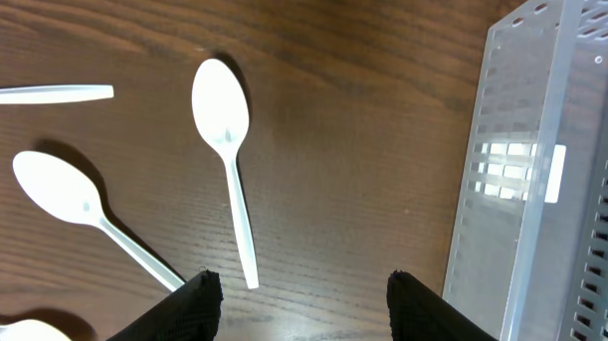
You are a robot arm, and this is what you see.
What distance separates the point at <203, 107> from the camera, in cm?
around 22.6 cm
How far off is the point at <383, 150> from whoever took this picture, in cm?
around 24.4 cm
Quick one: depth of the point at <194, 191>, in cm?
around 23.8 cm
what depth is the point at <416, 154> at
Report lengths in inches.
around 9.7 in
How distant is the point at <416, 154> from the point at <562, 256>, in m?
around 0.150 m
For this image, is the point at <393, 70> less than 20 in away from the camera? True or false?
true
